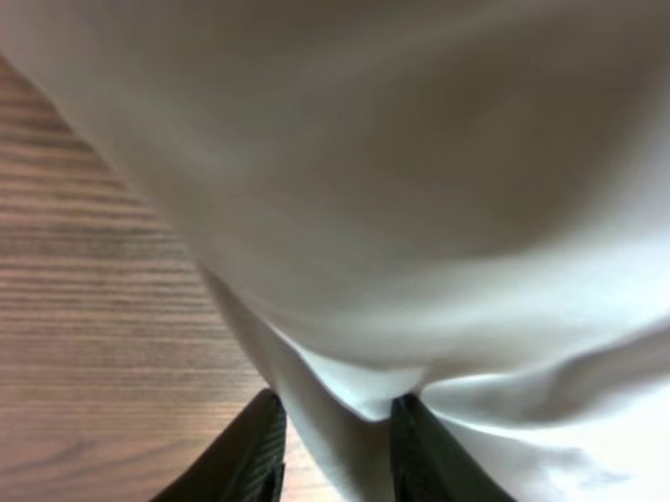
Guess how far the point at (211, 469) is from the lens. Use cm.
6.2 centimetres.
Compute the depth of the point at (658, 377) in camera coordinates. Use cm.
12.2 centimetres.
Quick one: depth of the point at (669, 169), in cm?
8.6 centimetres.
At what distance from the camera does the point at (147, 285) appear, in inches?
4.2 inches.
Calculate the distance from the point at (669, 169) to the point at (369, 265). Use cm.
6.2 centimetres.
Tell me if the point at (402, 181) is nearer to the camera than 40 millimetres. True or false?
False.
